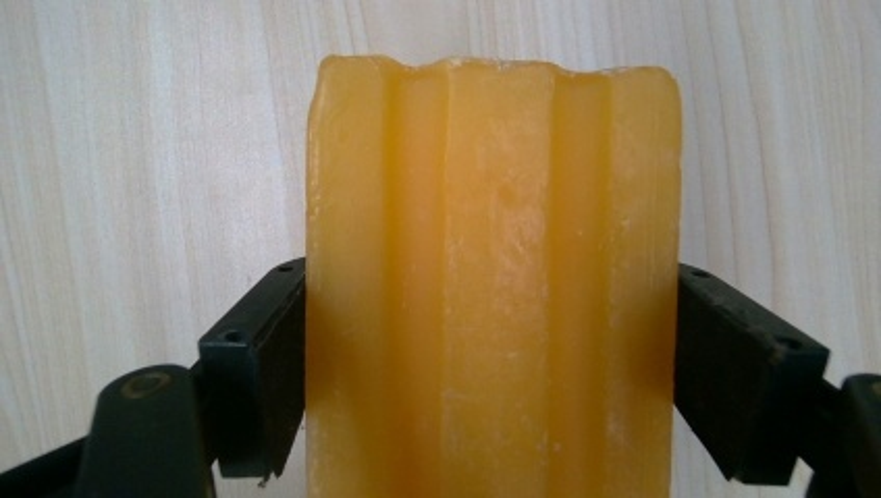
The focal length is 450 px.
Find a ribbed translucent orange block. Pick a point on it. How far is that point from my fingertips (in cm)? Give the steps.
Where the fingertips would meet: pixel (475, 275), depth ≈ 11.2 cm
Ribbed translucent orange block: pixel (493, 173), depth ≈ 7.4 cm
Ahead = object depth - fingertip depth = 7.4 - 11.2 = -3.8 cm
Right of the fingertips ≈ 0.0 cm
Down from the fingertips ≈ -1.9 cm
Distance = √(ahead² + right² + down²) = √((-3.8)² + 0.0² + (-1.9)²) = 4.2 cm
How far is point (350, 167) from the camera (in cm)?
7.6
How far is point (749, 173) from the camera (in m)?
0.174
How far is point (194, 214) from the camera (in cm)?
16.8
